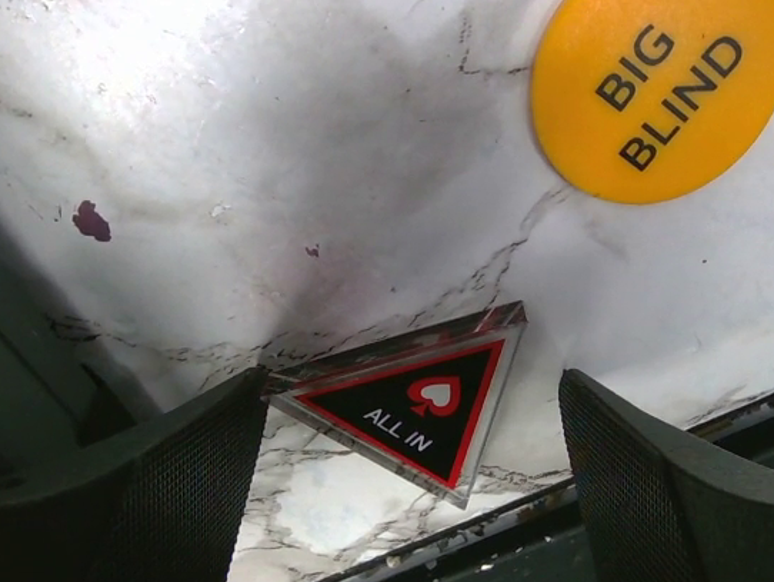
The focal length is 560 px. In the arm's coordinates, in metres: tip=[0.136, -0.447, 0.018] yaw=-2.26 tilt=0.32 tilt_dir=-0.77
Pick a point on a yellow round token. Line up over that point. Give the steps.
Yellow round token: at (663, 59)
Where the gripper would land: (412, 380)
Gap right in the picture ≈ 0.050 m
Gap up in the picture ≈ 0.080 m
Picture right, in the arm's axes = (cos(yaw), sin(yaw)) = (cos(-2.26), sin(-2.26)) = (-0.636, -0.772)
Picture up, in the arm's axes = (-sin(yaw), cos(yaw)) = (0.772, -0.636)
Move = gap right × picture right + gap up × picture up = 0.050 × (-0.636, -0.772) + 0.080 × (0.772, -0.636) = (0.030, -0.089) m
New position = tip + move = (0.136, -0.447) + (0.030, -0.089) = (0.166, -0.536) m
Length of the move = √(0.030² + (-0.089)²) = 0.094 m
Lined up before the move (within 0.02 m)? 0.094 ≥ 0.02, so no
